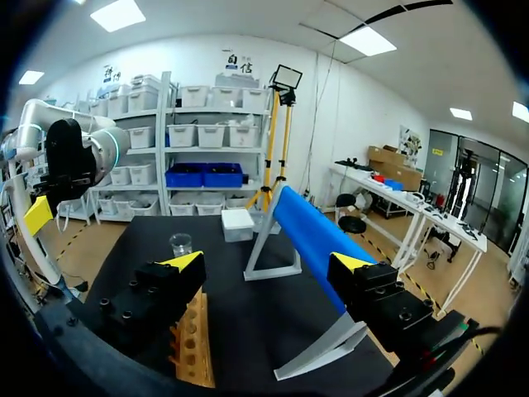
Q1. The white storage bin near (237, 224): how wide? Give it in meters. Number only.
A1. 0.105

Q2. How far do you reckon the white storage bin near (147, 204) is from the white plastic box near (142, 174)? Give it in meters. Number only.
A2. 0.427

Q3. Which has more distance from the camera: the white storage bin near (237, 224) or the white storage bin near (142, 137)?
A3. white storage bin near (142, 137)

